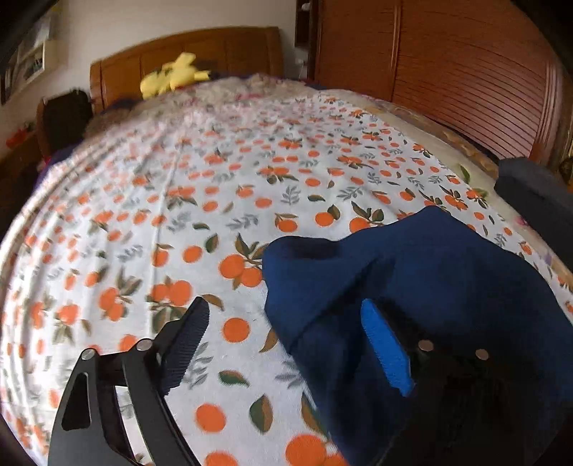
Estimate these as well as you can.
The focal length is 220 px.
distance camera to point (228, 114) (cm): 58.5
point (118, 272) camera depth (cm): 18.1
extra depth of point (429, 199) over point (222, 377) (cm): 15.7
